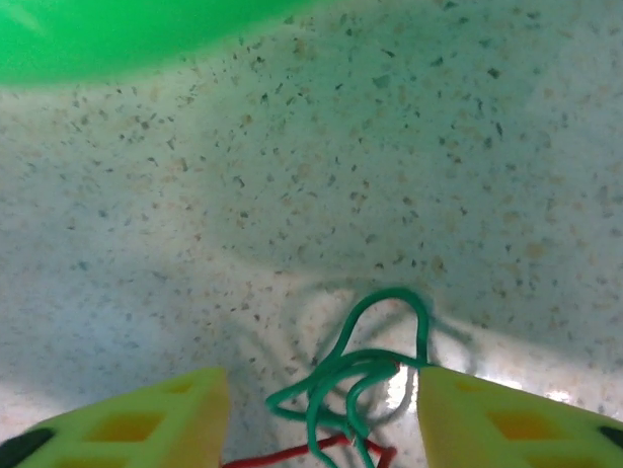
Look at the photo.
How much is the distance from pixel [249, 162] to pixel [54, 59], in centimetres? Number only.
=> 9.0
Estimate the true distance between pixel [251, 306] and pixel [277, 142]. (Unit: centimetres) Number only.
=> 5.5
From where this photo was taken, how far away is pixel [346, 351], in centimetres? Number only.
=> 12.5
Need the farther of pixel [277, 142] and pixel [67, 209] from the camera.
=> pixel [67, 209]
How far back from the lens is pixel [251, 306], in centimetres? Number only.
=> 13.5
